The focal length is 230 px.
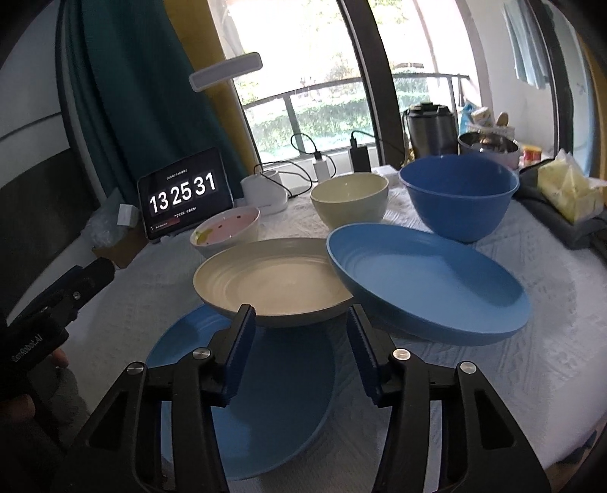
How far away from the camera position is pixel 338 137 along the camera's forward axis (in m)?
1.858

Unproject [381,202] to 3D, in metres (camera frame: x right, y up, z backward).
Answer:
(0.107, 0.060, -0.295)

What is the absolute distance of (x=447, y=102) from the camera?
1527 millimetres

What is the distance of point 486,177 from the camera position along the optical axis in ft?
0.797

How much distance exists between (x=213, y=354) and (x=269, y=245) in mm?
232

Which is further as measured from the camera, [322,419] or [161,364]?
[161,364]

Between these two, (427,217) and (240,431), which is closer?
(240,431)

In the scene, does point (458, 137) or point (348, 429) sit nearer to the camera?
point (348, 429)

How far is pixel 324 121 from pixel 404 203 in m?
1.724

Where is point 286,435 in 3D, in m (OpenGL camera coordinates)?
(-0.010, -0.136, -0.128)

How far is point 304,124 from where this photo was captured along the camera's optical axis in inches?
71.29

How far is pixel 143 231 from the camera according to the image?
515mm

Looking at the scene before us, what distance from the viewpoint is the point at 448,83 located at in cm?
140.4

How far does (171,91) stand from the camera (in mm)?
407

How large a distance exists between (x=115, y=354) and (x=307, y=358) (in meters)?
0.282

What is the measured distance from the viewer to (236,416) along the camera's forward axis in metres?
0.150

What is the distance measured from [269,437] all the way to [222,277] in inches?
6.97
